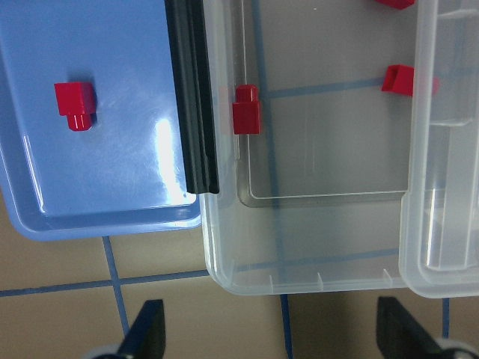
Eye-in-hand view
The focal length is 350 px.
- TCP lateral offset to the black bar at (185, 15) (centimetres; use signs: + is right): -5
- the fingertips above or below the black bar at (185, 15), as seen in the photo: below
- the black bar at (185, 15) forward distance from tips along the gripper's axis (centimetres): 10
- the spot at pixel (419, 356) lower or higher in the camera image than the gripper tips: lower
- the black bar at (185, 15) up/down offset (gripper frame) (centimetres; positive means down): -16
